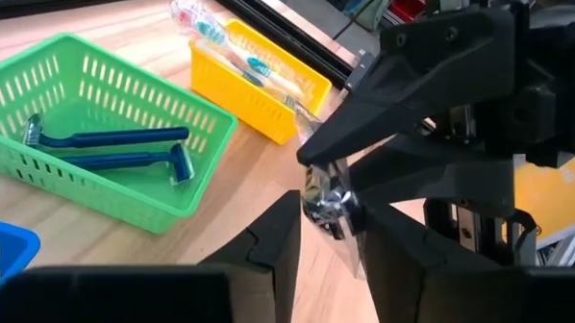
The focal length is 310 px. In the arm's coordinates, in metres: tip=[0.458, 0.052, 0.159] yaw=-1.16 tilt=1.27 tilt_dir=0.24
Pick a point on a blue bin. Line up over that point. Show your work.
Blue bin: pixel (14, 241)
Going straight down, the gripper lands at: (329, 207)
Error right in the picture ≈ -0.108 m
Error up in the picture ≈ 0.013 m, ignoring height (the point only appears below the landing spot because of the viewpoint)
Picture right, in the arm's axes = (cos(yaw), sin(yaw)) = (cos(-1.16), sin(-1.16)) = (0.399, -0.917)
Picture up, in the arm's axes = (-sin(yaw), cos(yaw)) = (0.917, 0.399)
Move = error right × picture right + error up × picture up = -0.108 × (0.399, -0.917) + 0.013 × (0.917, 0.399) = (-0.031, 0.104) m
Goal = tip + move = (0.458, 0.052) + (-0.031, 0.104) = (0.427, 0.156) m
Length of the move = √((-0.031)² + 0.104²) = 0.109 m
Lined up to begin with (within 0.02 m)? 0.109 ≥ 0.02, so no
